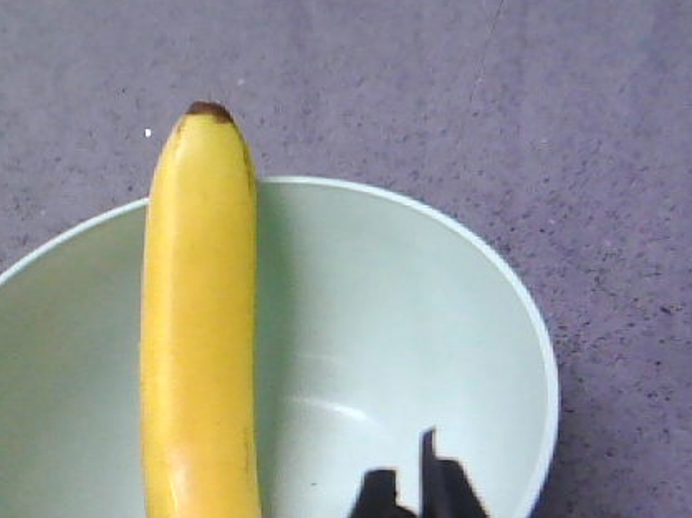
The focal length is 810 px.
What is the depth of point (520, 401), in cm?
26.0
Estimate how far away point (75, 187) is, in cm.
47.7
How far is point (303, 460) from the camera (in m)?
0.33
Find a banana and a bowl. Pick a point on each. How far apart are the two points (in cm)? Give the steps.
Banana: pixel (199, 393), depth ≈ 28.2 cm
Bowl: pixel (422, 326), depth ≈ 31.9 cm
Gap across the image ≈ 8.1 cm
Depth gap = 31.9 − 28.2 = 3.7 cm
Straight-line distance = √(gap across the image² + depth gap²) = √(8.1² + 3.7²) = 8.9 cm
